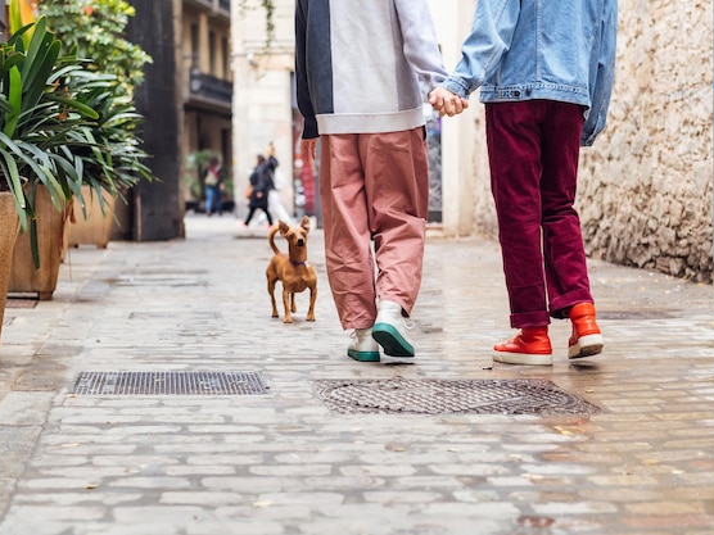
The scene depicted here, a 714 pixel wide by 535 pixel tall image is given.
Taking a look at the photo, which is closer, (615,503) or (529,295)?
(615,503)

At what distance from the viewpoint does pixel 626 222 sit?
1246cm

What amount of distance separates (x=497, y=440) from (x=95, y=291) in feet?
19.1

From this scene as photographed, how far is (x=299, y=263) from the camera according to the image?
775 cm

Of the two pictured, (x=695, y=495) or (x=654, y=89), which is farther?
(x=654, y=89)

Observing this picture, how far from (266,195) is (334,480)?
917 inches

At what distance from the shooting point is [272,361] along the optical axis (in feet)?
19.2

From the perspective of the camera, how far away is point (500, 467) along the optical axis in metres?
3.68

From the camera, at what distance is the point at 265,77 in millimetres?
33650

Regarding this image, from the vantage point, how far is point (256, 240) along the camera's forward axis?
63.0 ft

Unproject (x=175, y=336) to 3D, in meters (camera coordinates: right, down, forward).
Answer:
(-0.88, 0.34, 6.74)

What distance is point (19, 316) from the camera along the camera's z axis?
25.0 ft

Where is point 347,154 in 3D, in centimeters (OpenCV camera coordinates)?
(-4, -48, 590)

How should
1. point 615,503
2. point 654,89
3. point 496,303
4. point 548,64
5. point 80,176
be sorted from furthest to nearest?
point 654,89
point 496,303
point 80,176
point 548,64
point 615,503

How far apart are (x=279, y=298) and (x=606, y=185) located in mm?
5306

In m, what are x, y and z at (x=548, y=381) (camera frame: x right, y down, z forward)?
(0.72, 0.43, 5.22)

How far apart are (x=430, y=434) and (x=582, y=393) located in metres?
1.01

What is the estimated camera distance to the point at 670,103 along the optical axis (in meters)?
11.3

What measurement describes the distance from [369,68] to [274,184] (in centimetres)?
2138

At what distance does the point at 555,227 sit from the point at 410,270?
63 centimetres

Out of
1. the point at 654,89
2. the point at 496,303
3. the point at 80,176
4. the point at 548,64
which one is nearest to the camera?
the point at 548,64

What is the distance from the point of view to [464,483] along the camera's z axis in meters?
3.49

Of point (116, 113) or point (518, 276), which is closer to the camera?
point (518, 276)
